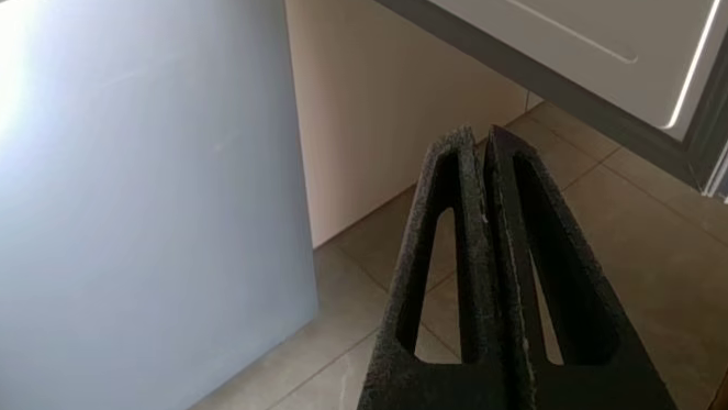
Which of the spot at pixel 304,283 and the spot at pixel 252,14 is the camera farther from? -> Looks like the spot at pixel 304,283.
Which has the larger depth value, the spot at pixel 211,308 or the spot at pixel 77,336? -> Looks like the spot at pixel 211,308.
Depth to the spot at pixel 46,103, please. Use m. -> Roughly 0.717 m.
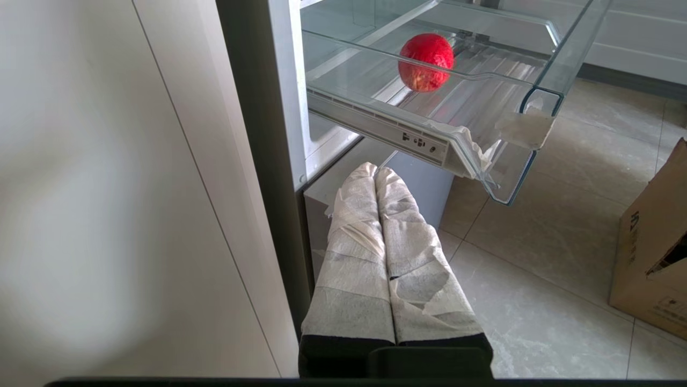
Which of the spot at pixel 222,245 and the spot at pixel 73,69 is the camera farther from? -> Looks like the spot at pixel 222,245.
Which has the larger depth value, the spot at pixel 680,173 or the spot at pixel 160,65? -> Looks like the spot at pixel 680,173.
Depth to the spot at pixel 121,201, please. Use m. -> Roughly 0.273 m.
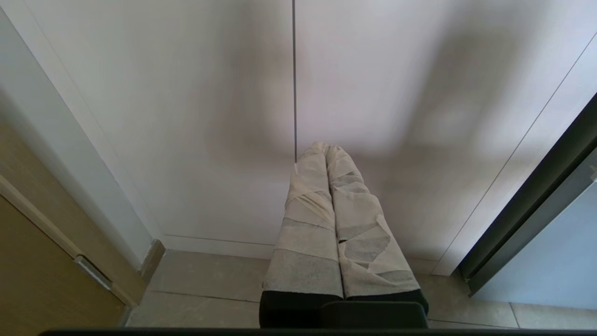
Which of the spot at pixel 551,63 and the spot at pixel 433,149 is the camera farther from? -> Looks like the spot at pixel 433,149.
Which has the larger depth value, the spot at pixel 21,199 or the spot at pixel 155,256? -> Looks like the spot at pixel 155,256.
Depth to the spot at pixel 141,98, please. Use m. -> Roughly 0.591 m.
